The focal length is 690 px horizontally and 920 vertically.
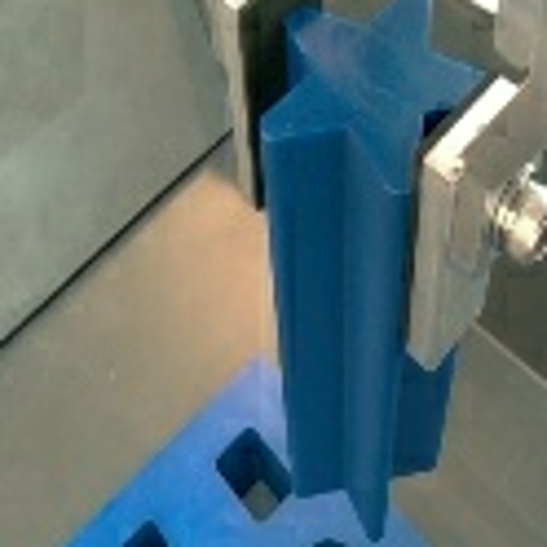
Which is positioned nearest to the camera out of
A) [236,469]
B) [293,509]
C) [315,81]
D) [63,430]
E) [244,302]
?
[315,81]

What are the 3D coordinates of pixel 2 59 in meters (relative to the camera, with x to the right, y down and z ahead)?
(-0.200, -0.117, 0.539)

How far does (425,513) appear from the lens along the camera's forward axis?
1.345 feet

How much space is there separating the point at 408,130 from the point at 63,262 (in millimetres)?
461

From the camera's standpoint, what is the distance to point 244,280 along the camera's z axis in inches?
20.70

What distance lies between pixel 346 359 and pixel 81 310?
40.9cm

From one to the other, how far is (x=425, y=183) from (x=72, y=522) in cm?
38.1

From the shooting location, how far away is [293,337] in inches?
5.86

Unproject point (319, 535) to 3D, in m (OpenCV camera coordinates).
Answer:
(0.025, 0.106, 0.359)

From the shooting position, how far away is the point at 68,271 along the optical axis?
54.4 centimetres

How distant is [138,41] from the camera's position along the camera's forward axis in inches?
23.08

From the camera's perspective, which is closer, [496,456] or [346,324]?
[346,324]

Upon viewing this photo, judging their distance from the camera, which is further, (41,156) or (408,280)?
(41,156)

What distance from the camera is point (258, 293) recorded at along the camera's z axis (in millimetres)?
517

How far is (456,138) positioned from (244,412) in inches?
12.10

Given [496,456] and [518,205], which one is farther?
[496,456]

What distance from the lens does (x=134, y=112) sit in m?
0.579

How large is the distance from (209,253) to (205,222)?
0.027 meters

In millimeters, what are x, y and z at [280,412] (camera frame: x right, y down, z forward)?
(4, 62, 402)

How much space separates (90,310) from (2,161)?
0.343 ft

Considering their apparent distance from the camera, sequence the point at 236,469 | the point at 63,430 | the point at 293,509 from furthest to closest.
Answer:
the point at 63,430
the point at 236,469
the point at 293,509

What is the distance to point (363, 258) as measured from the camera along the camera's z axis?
0.129 m

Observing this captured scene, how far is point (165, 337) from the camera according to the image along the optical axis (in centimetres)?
50.5
